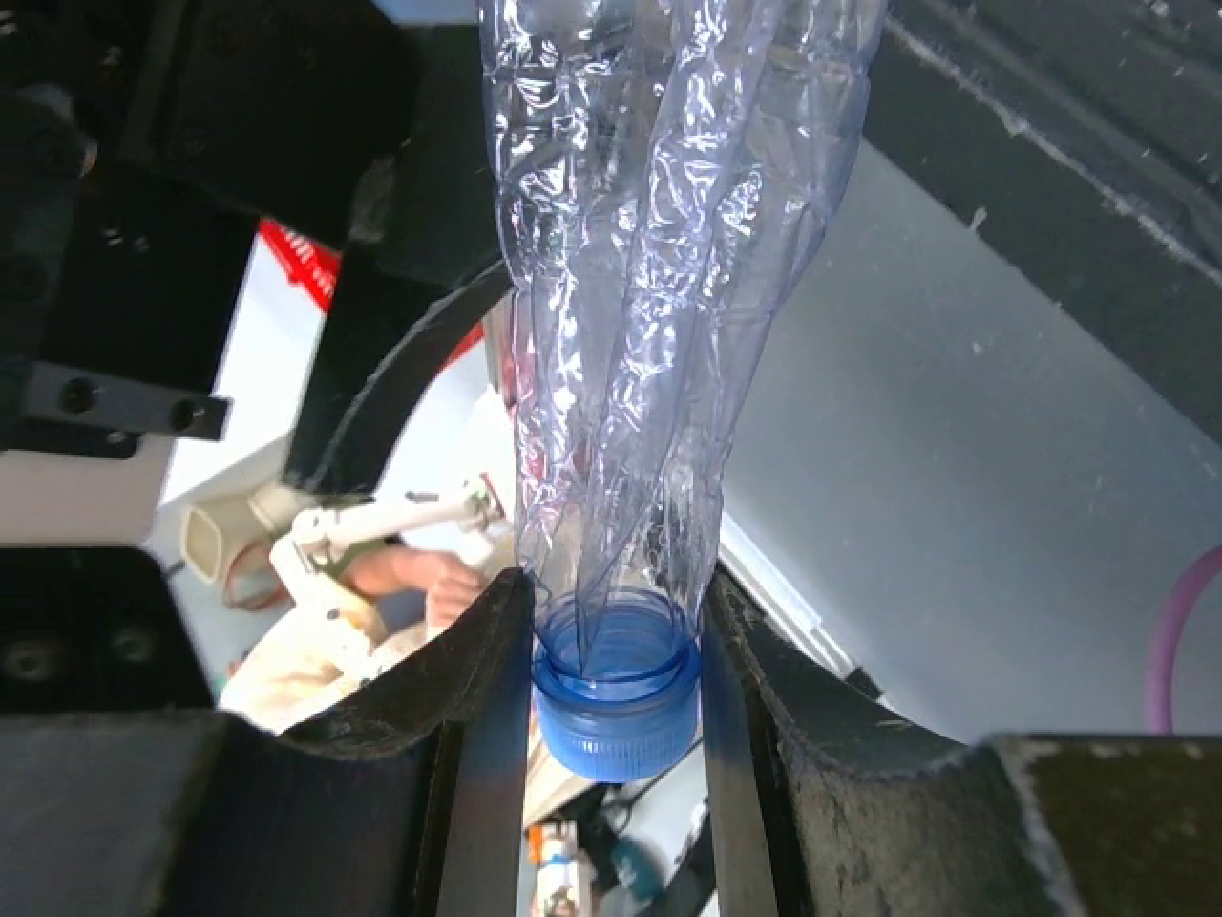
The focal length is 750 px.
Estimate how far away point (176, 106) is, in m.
0.121
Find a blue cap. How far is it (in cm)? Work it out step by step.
Position in the image: (617, 721)
Opposite edges: (606, 607), (634, 778)
Apparent span = √((634 - 606)² + (778 - 607)²) = 173 px
Physical span ≈ 2.8 cm
Depth = focal length · physical span / apparent span = 750 · 2.8 / 173 = 12.1 cm
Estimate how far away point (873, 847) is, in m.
0.030
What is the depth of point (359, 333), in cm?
14.8
